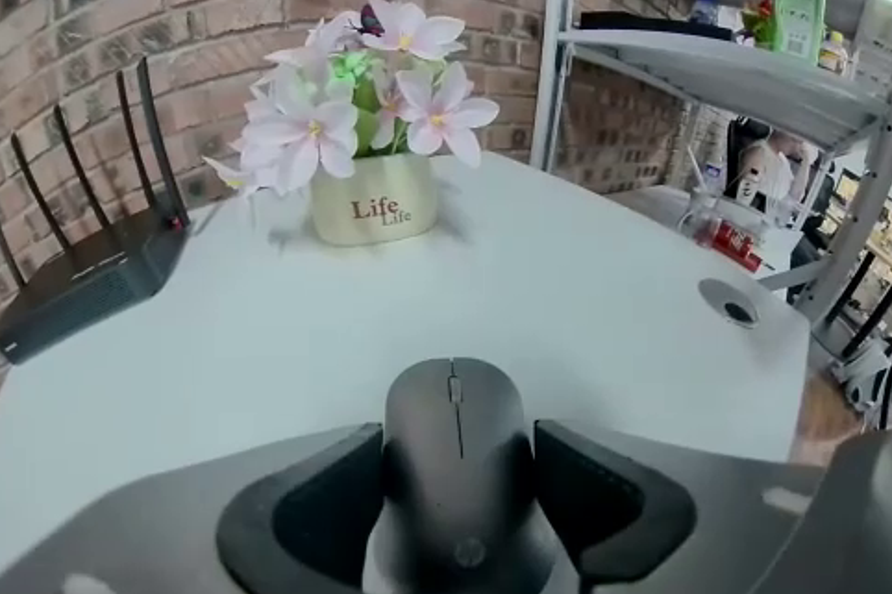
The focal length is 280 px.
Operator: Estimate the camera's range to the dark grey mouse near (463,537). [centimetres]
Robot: About 8 centimetres from the camera.
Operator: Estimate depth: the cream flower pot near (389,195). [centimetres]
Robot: Close to 23 centimetres.
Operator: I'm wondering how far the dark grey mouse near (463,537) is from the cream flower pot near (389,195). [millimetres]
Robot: roughly 230 millimetres
